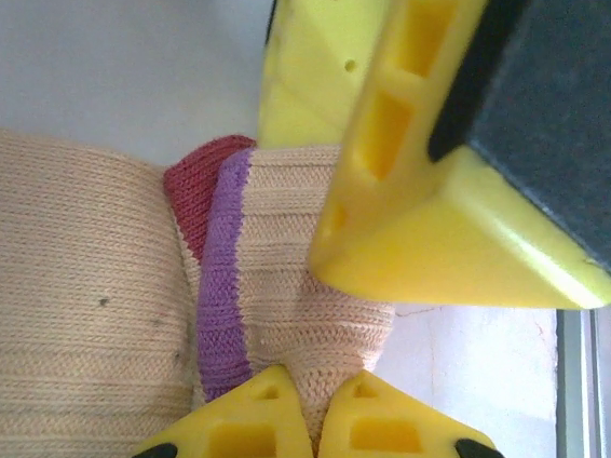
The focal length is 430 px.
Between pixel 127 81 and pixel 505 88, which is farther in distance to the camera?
pixel 127 81

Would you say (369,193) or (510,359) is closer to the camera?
(369,193)

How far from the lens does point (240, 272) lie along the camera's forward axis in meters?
0.09

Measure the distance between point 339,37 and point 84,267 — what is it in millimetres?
81

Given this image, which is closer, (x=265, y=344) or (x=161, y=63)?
(x=265, y=344)

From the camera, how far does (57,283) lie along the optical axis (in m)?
0.09

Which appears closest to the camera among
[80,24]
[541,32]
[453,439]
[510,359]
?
[541,32]

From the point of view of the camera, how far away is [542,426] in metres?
0.19

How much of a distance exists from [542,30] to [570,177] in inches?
0.59

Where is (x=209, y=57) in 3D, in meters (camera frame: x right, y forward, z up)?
(-0.029, 0.128, 0.051)

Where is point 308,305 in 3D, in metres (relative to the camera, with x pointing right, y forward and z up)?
(0.001, 0.085, -0.015)

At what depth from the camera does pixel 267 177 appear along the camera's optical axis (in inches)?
3.68

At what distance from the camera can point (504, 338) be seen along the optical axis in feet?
0.61

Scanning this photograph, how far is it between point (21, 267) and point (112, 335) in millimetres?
24

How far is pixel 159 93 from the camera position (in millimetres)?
116

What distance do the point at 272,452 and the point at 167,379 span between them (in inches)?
1.61

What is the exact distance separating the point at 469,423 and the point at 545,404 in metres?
0.06

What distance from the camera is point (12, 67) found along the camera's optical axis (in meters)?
0.10

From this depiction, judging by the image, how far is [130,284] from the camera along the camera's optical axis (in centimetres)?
9.9

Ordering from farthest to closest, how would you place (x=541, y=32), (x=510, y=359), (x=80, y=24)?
(x=510, y=359)
(x=80, y=24)
(x=541, y=32)

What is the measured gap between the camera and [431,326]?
0.16m

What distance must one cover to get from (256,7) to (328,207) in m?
0.11

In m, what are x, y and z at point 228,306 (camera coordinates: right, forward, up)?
(-0.017, 0.091, -0.017)
